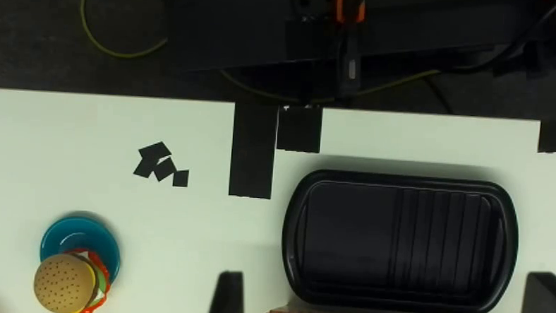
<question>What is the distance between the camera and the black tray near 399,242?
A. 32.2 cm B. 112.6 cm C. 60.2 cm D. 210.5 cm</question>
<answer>C.</answer>
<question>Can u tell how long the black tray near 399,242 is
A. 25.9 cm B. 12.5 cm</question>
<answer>A.</answer>
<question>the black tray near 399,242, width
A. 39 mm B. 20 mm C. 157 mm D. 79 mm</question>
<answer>C.</answer>
